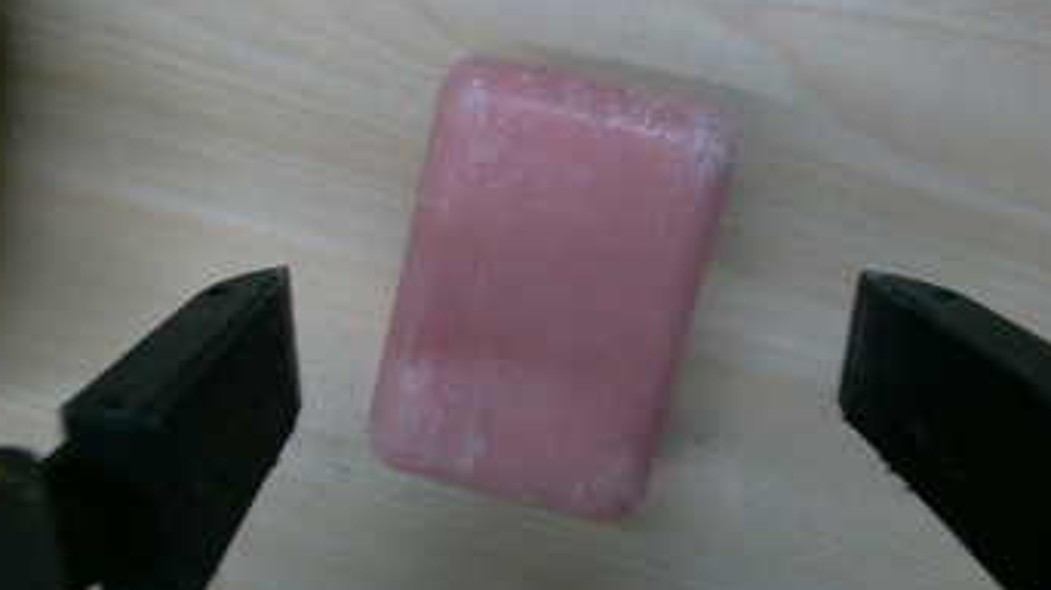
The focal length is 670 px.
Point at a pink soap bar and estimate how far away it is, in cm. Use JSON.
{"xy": [576, 167], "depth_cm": 11.2}
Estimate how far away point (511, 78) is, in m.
0.113
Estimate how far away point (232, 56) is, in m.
0.148
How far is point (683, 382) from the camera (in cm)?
14.3
